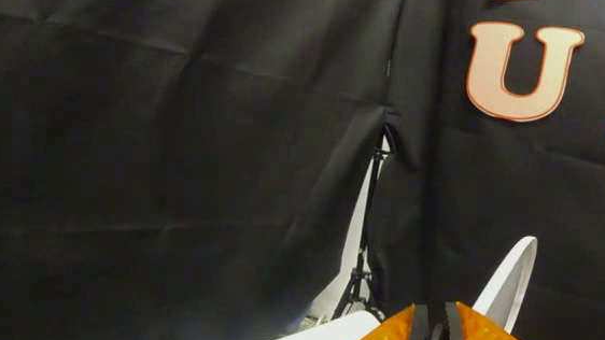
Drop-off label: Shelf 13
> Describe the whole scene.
A dark, creased cloth or sheet fills most of the view, with a pale orange letter U on it at the upper right. A gap in the sheet shows a thin black stand against a white background. The gripper's white fingers and orange parts are visible along the bottom edge.
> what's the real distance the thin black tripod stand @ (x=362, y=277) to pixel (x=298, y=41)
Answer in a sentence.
Taking depth into account, the thin black tripod stand @ (x=362, y=277) and pixel (x=298, y=41) are 971 millimetres apart.
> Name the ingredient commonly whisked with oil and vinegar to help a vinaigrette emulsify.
Mustard
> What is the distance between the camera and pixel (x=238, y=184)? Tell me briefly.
Pixel (x=238, y=184) has a depth from the camera of 867 millimetres.
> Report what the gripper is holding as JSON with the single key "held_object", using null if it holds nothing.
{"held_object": null}
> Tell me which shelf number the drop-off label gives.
The label gives shelf 13.
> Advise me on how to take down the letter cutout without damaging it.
Ease it off slowly from its edges, supporting it as it comes loose so it doesn't bend or tear.
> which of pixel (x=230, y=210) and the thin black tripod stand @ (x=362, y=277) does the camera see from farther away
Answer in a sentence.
Comparing how far pixel (x=230, y=210) and the thin black tripod stand @ (x=362, y=277) are from the camera, the farther is the thin black tripod stand @ (x=362, y=277).
